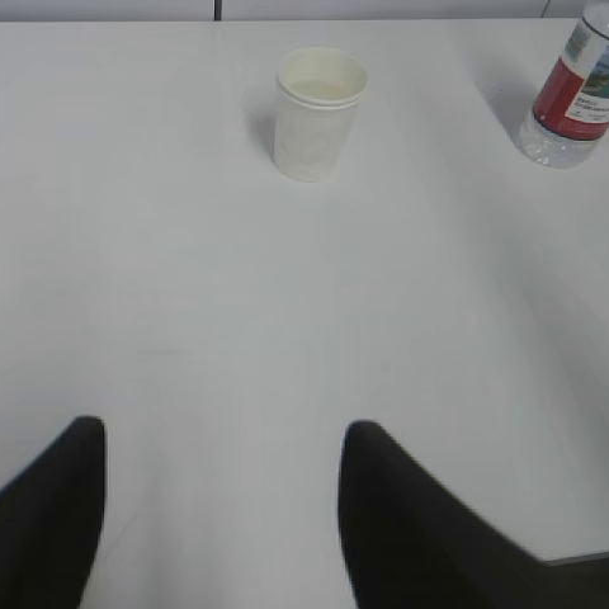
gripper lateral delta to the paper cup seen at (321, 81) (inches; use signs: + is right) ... +3.1
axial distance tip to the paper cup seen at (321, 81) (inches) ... 16.9
